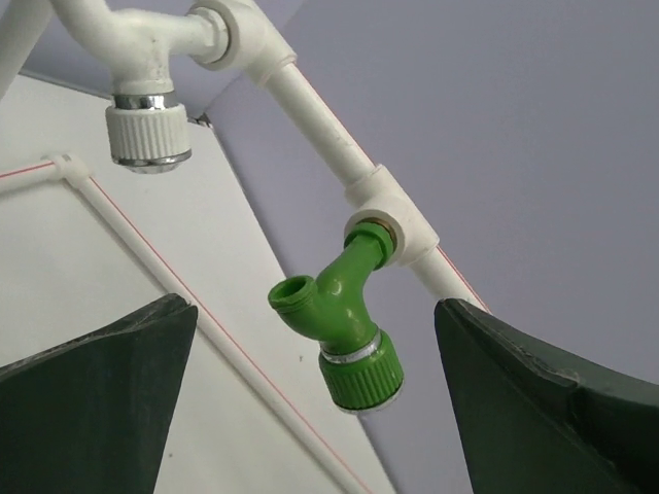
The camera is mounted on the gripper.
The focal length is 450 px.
**The spot at (295, 115): more than 200 mm from the lens or not? (yes/no)**
Yes

**How much farther from the viewer is the spot at (310, 72) than the spot at (645, 359)? Reply in plain English.**
272 mm farther.

**From this vantage point, how far off is the spot at (290, 401)? Reply in plain English.**
Depth: 662 mm.

**I need to know which is nearer the camera, the spot at (408, 393) or the spot at (632, 189). Reply in plain English.**
The spot at (632, 189) is nearer.

**Depth reading at the spot at (542, 214)? Reply in plain English.**
The camera is 618 mm from the spot at (542, 214).

